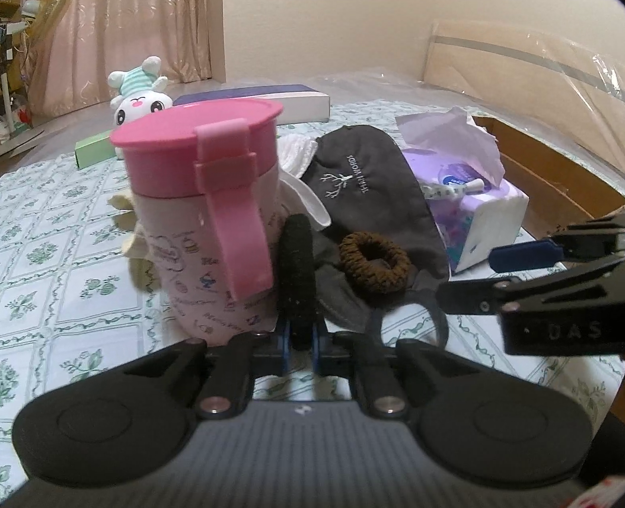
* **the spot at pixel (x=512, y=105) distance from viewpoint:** 43.4 inches
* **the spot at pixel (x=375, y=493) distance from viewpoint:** 1.4 inches
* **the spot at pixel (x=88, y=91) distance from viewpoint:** 54.4 inches
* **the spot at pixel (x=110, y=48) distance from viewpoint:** 50.6 inches
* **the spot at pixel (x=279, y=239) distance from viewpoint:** 6.3 inches
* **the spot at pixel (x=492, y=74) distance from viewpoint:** 45.0 inches
